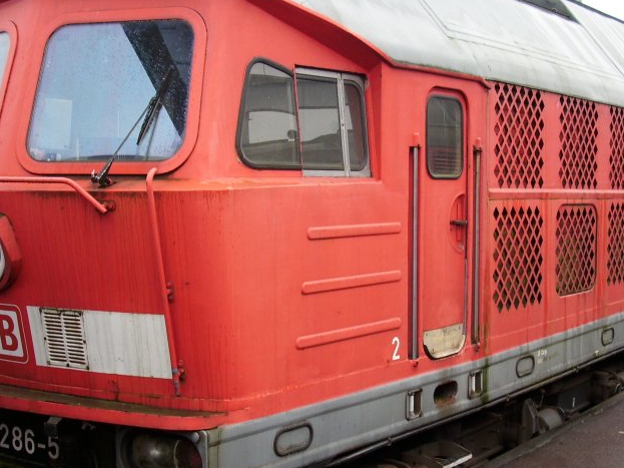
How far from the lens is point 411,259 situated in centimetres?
442

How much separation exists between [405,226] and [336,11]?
3.51 feet

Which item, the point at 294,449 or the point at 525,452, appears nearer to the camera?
the point at 294,449

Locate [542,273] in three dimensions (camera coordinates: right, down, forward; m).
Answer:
(1.45, 0.25, 5.60)

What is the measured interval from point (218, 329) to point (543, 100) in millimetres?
2973

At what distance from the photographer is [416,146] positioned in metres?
4.40

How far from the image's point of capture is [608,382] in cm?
734

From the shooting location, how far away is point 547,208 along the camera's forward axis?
5.64 meters

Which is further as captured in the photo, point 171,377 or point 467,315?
point 467,315

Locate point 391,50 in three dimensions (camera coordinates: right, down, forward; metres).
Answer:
(0.38, -0.87, 4.26)

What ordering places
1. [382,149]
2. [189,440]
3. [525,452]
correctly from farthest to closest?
[525,452] → [382,149] → [189,440]

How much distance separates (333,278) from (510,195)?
5.47 ft

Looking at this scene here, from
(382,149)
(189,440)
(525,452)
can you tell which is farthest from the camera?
(525,452)

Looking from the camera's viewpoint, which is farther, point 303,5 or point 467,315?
point 467,315

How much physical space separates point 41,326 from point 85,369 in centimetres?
29

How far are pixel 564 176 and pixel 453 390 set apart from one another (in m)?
1.84

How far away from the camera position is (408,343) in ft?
14.6

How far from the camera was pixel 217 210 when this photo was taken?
3484 millimetres

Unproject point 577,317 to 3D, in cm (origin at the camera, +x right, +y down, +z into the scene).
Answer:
(182, 57, 610)

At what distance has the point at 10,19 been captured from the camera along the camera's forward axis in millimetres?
4191

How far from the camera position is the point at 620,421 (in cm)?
646

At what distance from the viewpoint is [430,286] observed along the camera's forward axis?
4.56 meters

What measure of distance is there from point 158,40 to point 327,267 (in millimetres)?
1194
